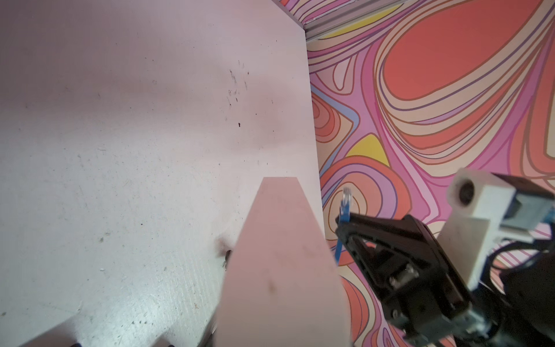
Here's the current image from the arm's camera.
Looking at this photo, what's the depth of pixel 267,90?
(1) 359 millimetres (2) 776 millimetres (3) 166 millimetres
1
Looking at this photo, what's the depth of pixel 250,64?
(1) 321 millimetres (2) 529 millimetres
1
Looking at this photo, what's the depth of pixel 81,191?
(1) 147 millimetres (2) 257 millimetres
1
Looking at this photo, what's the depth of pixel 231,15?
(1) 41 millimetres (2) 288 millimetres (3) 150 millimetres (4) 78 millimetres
2
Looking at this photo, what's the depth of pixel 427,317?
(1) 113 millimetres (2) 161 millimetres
2
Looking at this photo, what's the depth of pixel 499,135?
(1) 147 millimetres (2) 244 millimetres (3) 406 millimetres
3
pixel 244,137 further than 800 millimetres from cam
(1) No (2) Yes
1
